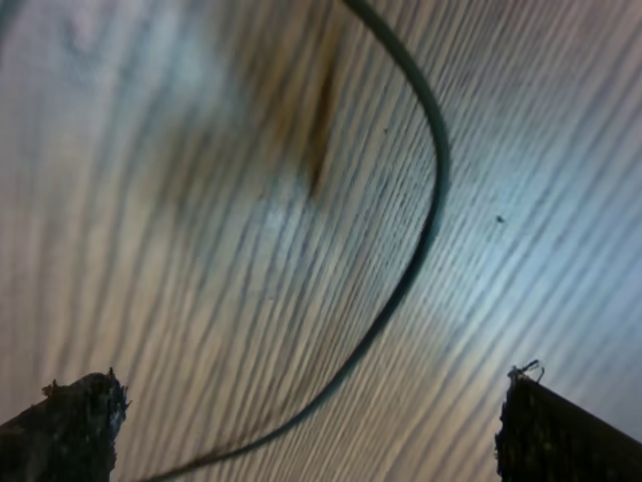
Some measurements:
**Work out how far point (367, 384) is from the camera's viewpoint.
(a) 27.3 centimetres
(b) 55.3 centimetres
(c) 38.9 centimetres
(d) 19.2 centimetres**
(d)

**Point (242, 138) and point (488, 260): which one is nearer to the camera?
(a) point (242, 138)
(b) point (488, 260)**
(a)

**Depth of point (294, 442) from the viewer?
(a) 64.3 centimetres
(b) 20.4 centimetres
(c) 36.2 centimetres
(d) 11.5 centimetres**
(b)

**What's the depth to point (193, 193)?
(a) 8.6 centimetres
(b) 14.9 centimetres**
(b)

**Check whether the distance from the camera to point (448, 264) is below 7.9 centimetres.
(a) No
(b) Yes**
(a)

